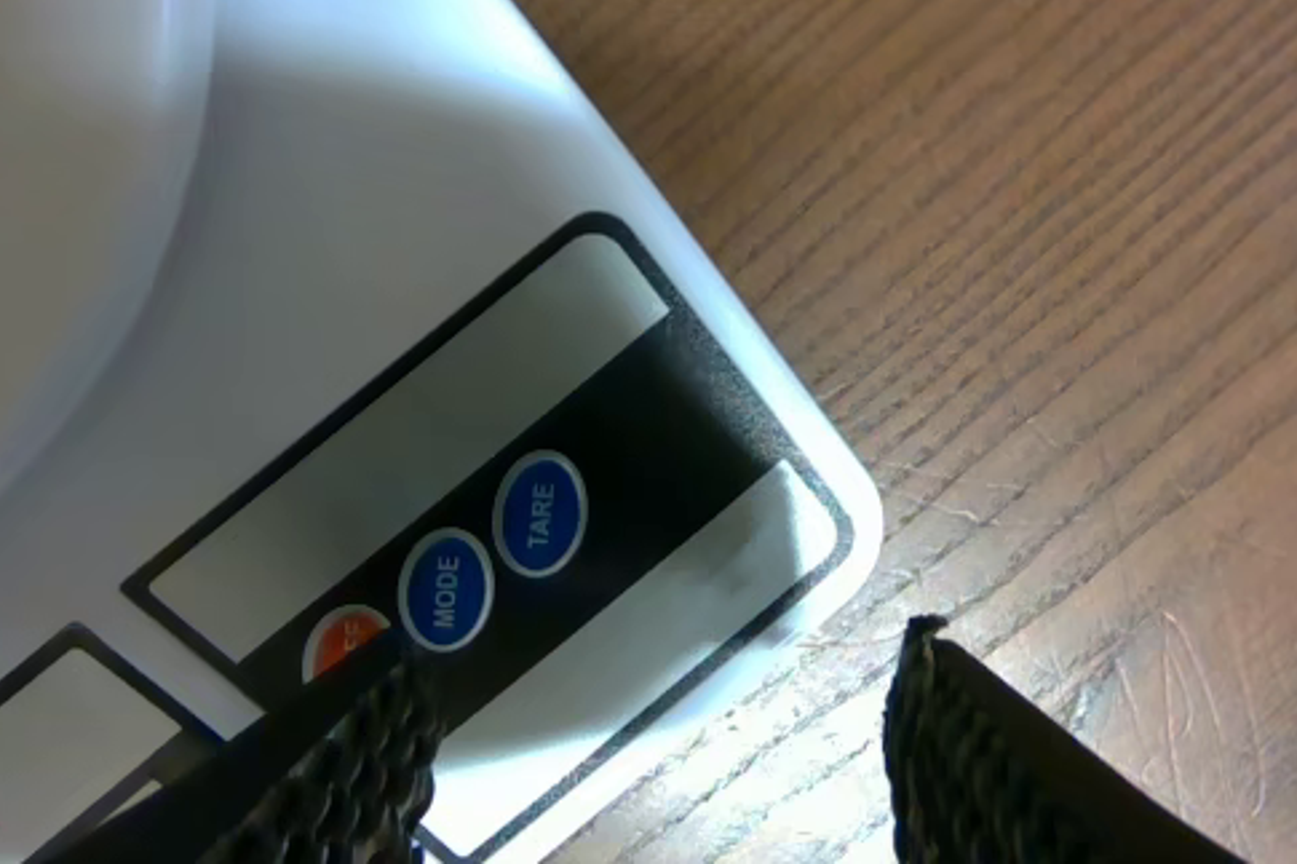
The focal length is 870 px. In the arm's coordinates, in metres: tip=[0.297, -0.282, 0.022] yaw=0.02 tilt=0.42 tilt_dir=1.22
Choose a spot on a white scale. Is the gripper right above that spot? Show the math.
White scale: at (413, 405)
Spot straight below the gripper: (648, 644)
Gap right in the image ≈ -0.027 m
Gap up in the image ≈ 0.032 m
Image right, in the arm's axes = (cos(yaw), sin(yaw)) = (cos(0.02), sin(0.02)) = (1.000, 0.020)
Image up, in the arm's axes = (-sin(yaw), cos(yaw)) = (-0.020, 1.000)
Move = gap right × image right + gap up × image up = -0.027 × (1.000, 0.020) + 0.032 × (-0.020, 1.000) = (-0.028, 0.031) m
Target = tip + move = (0.297, -0.282) + (-0.028, 0.031) = (0.269, -0.251) m
Distance to move = √((-0.028)² + 0.031²) = 0.042 m
Lined up (within 0.02 m)? 0.042 ≥ 0.02, so no
